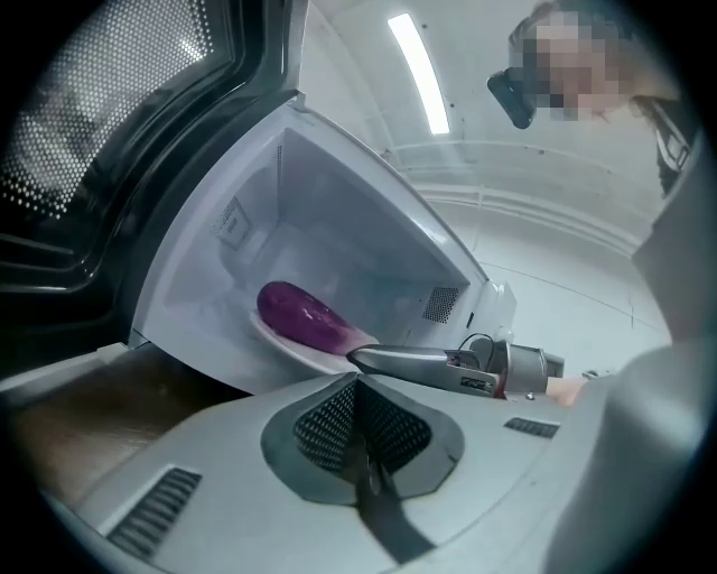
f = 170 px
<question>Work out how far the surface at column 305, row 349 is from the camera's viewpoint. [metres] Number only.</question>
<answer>0.139</answer>
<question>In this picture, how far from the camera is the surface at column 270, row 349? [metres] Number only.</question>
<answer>0.135</answer>
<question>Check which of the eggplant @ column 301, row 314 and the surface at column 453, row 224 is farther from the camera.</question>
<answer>surface at column 453, row 224</answer>
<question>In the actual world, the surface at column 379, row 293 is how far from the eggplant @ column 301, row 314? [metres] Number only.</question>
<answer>0.267</answer>
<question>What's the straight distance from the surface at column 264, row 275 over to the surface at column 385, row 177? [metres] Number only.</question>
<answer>0.312</answer>
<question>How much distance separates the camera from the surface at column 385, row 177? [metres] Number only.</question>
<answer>0.146</answer>
